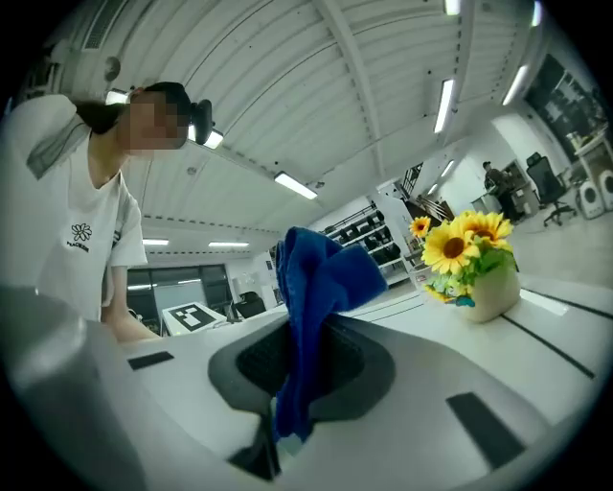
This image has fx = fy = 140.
In this image, the depth of the cloth @ x=311, y=297 is roughly 0.3 feet.
The direct distance between the cloth @ x=311, y=297 and the spot at pixel x=324, y=146 works out to 8.8 feet.
Out of the spot at pixel x=303, y=373 and the spot at pixel x=195, y=196, closest to the camera is the spot at pixel x=303, y=373.
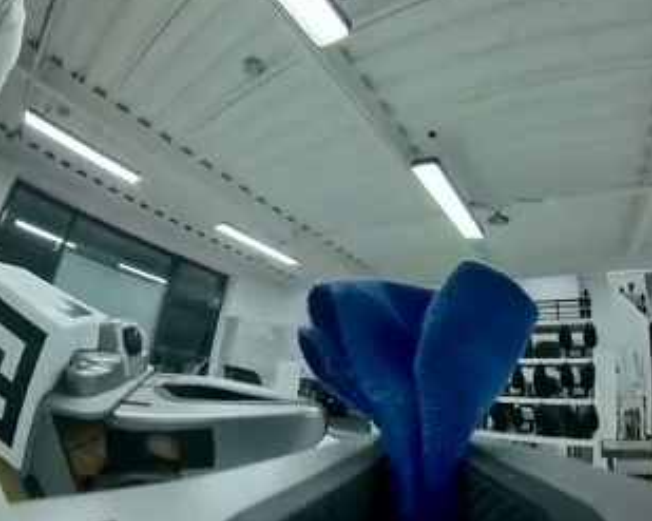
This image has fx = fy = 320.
In this image, the depth of the blue cloth @ x=427, y=363 is roughly 0.3 feet.
The direct distance between the blue cloth @ x=427, y=363 and the spot at pixel x=264, y=123 works out to 9.0 feet.
Out of the spot at pixel x=188, y=64 and the spot at pixel x=264, y=123, closest to the camera is the spot at pixel x=188, y=64.
